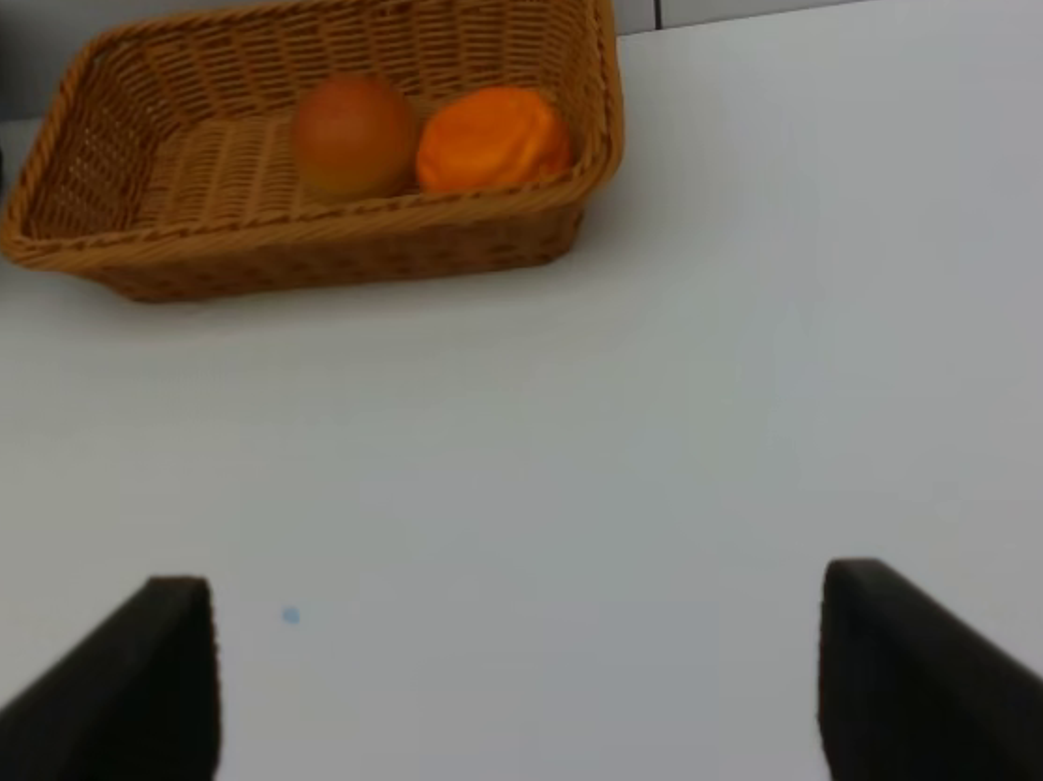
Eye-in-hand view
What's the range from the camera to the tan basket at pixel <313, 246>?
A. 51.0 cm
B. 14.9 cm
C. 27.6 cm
A
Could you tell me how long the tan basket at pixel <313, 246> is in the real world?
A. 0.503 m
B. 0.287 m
B
